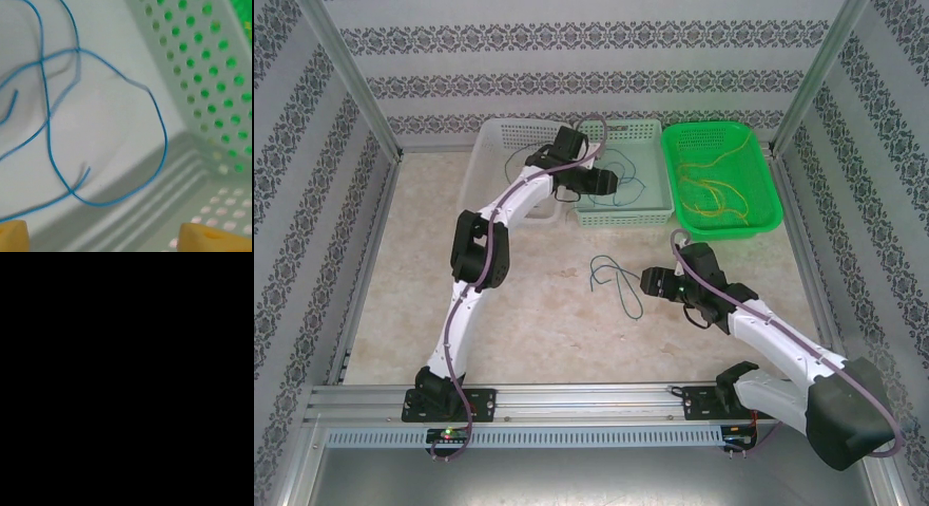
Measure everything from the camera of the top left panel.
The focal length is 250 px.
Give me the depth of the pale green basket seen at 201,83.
216 mm.
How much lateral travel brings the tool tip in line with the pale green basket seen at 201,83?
Right 85 mm.
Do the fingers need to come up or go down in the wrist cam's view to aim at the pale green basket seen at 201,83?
Up.
